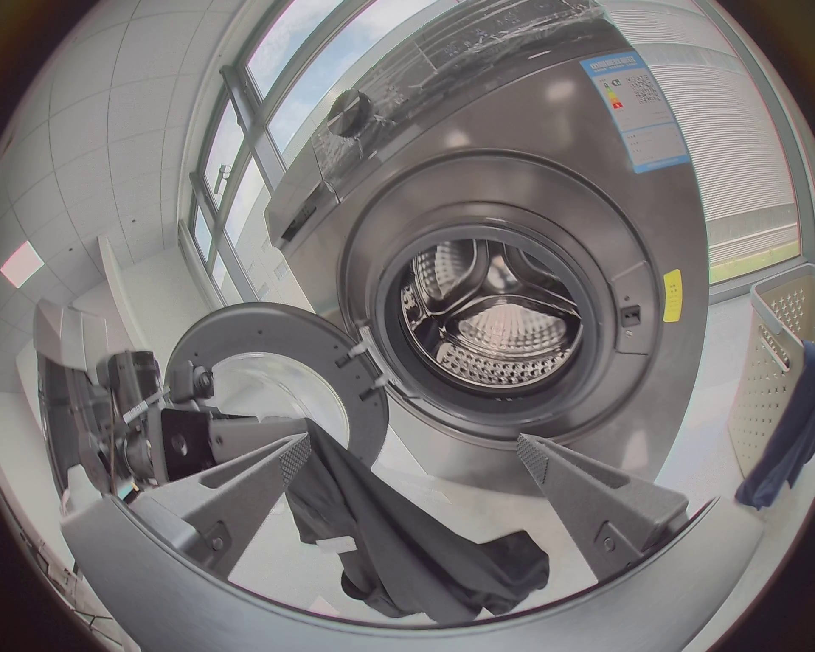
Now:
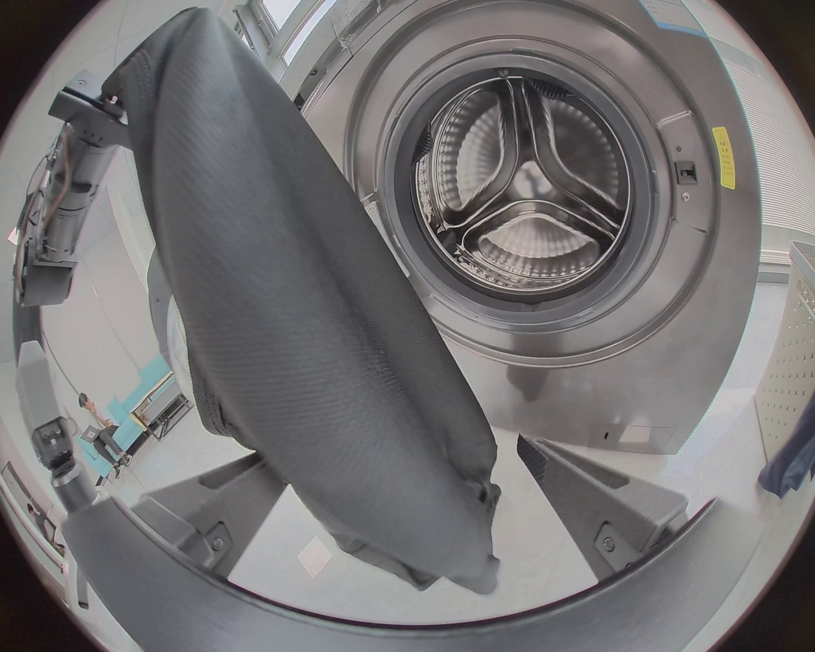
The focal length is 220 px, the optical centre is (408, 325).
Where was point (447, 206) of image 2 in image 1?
[429, 297]
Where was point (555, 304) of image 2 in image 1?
[522, 407]
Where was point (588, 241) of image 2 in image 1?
[555, 320]
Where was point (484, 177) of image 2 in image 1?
[459, 273]
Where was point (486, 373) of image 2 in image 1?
[473, 453]
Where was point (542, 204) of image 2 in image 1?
[512, 297]
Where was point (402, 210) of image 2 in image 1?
[391, 331]
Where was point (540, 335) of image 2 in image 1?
[512, 429]
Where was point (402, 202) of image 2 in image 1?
[390, 325]
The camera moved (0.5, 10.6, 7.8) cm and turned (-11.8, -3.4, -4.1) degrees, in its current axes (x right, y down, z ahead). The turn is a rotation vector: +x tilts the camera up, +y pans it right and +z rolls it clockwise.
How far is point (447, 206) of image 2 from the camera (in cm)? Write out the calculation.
Match in image 1: (429, 297)
Lens distortion: too large to triangulate
Estimated depth ≈ 54.5 cm
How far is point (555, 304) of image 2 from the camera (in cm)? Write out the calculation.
Match in image 1: (522, 407)
Lens distortion: too large to triangulate
Estimated depth ≈ 25.5 cm
